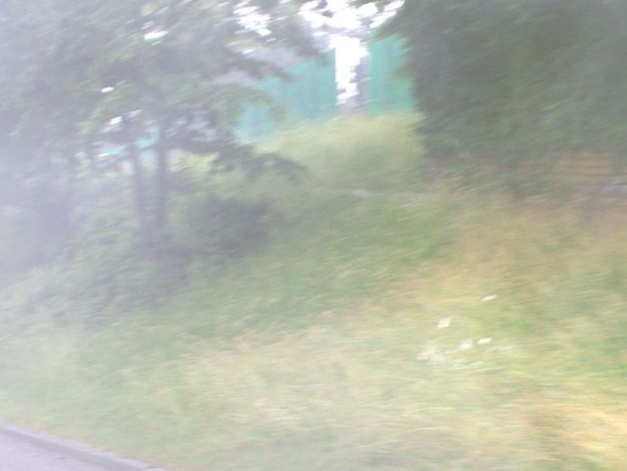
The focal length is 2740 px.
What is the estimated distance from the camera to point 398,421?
15.3m

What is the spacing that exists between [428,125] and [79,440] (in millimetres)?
23951

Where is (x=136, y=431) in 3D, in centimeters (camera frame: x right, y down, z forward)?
(-128, 140, 1979)

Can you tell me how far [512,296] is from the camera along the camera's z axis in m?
19.3

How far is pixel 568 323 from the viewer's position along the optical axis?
18.1 metres

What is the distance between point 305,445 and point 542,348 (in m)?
1.56

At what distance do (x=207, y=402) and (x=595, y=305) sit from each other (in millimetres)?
3540

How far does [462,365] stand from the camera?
1580cm

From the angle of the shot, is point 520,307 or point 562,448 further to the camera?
point 520,307

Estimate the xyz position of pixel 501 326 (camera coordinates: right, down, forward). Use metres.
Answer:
(1.28, 0.62, 18.59)

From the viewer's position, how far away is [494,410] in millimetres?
14540

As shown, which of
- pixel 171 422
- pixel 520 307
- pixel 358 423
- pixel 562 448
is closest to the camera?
pixel 562 448

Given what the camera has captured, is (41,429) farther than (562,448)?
Yes

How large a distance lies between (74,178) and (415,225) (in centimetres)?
1092

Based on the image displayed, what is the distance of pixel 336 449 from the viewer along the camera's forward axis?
16430 millimetres

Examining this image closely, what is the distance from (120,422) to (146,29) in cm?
915

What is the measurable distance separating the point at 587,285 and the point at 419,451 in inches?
143

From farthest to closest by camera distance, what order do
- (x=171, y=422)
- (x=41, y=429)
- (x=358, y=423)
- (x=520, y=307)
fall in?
(x=41, y=429) > (x=171, y=422) > (x=520, y=307) > (x=358, y=423)

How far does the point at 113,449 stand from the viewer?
64.2ft

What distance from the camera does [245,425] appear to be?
1807 centimetres

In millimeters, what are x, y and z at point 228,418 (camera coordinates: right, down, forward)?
(-596, 1267, 19074)

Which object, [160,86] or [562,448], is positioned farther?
[160,86]

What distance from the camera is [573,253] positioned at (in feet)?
61.9
